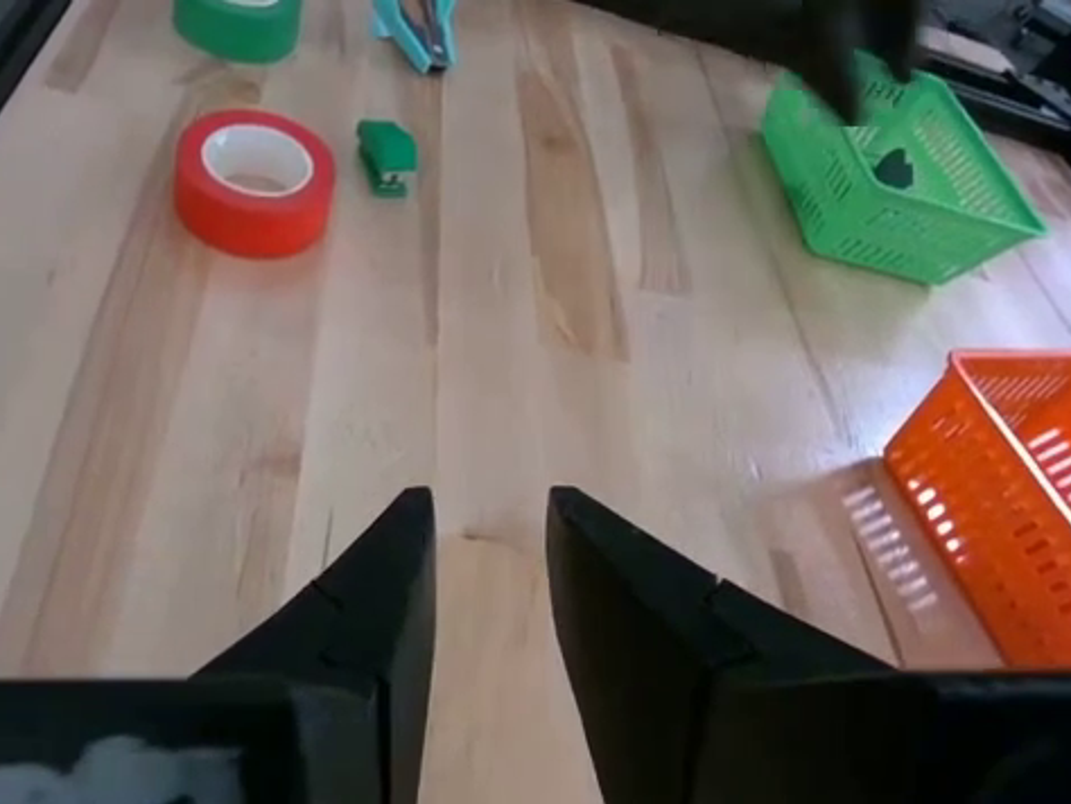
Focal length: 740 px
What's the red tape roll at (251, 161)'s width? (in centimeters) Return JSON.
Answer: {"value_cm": 5.9}
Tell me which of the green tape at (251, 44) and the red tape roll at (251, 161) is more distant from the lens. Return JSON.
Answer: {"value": "green tape"}
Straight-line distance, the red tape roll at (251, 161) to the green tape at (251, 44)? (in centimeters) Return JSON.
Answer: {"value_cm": 10.3}
